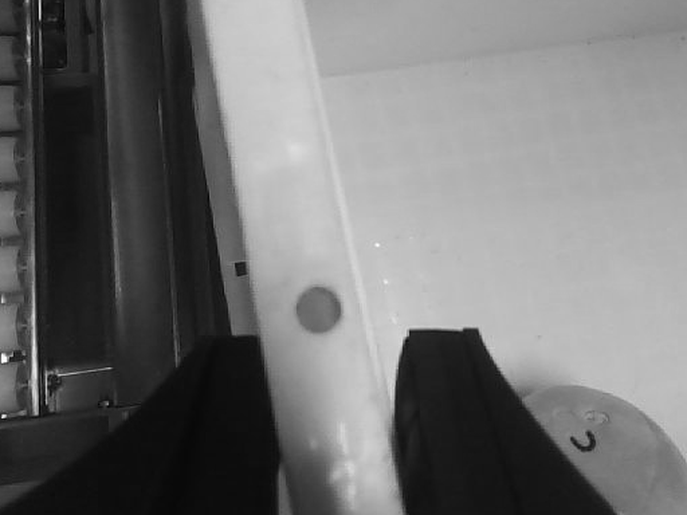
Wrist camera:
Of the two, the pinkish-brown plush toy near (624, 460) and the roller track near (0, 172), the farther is the roller track.
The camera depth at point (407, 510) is 87mm.
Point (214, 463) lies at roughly 83mm from the camera.
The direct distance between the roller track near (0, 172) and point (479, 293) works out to 307mm.
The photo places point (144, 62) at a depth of 426mm.
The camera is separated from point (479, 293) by 324mm.
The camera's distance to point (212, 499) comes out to 77mm.
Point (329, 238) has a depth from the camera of 90mm.
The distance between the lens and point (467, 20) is 294mm.
